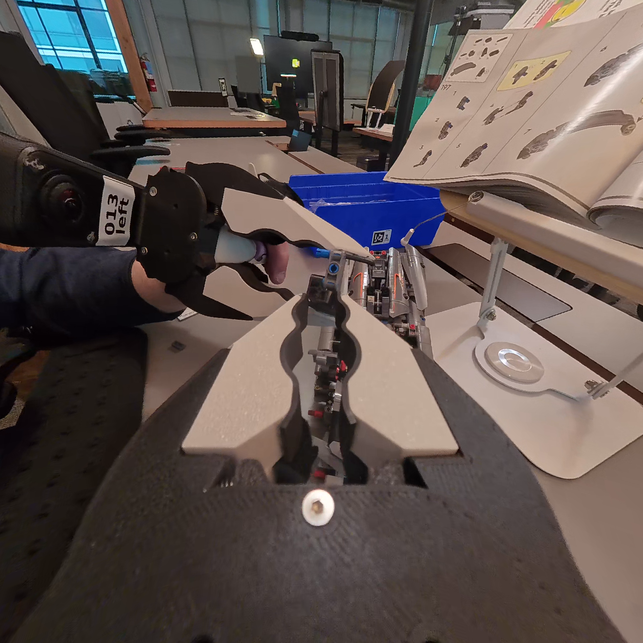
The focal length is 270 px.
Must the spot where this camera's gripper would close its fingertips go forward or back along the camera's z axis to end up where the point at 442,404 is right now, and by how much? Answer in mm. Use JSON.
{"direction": "back", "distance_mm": 78}

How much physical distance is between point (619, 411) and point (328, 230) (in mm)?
368

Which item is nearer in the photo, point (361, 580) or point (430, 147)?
point (361, 580)

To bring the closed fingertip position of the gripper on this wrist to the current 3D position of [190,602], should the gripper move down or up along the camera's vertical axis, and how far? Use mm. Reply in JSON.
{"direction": "down", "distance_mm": 56}

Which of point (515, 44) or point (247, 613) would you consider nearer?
point (247, 613)

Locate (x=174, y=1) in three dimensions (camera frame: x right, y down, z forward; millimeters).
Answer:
(-2470, -5364, 4527)

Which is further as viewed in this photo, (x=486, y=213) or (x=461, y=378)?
(x=461, y=378)

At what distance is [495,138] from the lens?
0.27 metres

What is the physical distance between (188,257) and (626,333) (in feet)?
1.87

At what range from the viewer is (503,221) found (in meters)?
0.25

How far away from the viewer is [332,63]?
130.2 centimetres

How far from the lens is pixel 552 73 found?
0.862 ft

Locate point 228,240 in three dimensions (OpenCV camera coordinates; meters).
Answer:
(-0.067, -0.058, 0.195)

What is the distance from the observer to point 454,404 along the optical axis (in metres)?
0.07

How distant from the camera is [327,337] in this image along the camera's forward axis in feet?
0.97

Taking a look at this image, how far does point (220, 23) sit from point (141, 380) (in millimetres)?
7221

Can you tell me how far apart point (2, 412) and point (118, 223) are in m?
0.23

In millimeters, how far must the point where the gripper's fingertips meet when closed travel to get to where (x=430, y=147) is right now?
318

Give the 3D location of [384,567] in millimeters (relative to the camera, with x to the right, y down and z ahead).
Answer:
(10, 39, 43)

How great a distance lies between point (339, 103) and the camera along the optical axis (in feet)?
4.53

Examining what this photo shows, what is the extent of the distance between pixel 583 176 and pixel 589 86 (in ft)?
0.29

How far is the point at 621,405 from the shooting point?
0.29 metres

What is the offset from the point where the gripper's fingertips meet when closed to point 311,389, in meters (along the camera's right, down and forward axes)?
(-0.012, 0.090, 0.148)

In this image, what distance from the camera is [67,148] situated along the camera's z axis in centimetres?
90.5

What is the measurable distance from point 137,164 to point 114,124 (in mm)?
4830

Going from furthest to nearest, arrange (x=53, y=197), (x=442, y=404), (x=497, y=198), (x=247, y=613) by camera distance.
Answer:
1. (x=497, y=198)
2. (x=53, y=197)
3. (x=442, y=404)
4. (x=247, y=613)

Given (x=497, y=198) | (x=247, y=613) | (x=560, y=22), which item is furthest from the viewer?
(x=560, y=22)
